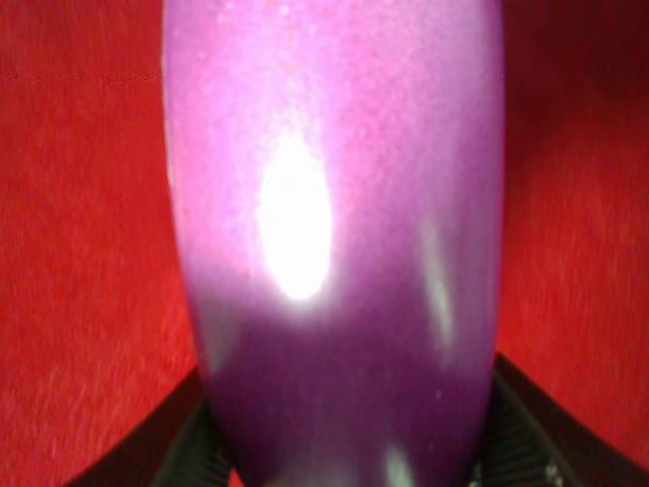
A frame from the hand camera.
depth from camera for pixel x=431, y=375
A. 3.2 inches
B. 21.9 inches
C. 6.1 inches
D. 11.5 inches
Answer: A
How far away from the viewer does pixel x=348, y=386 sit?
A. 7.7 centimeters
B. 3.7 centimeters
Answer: A
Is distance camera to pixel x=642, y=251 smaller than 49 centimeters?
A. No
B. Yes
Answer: B
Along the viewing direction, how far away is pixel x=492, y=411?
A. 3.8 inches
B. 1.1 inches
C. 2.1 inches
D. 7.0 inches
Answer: A
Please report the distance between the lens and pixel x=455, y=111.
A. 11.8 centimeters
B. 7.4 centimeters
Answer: B
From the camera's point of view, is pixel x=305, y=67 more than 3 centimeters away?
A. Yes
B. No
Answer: A
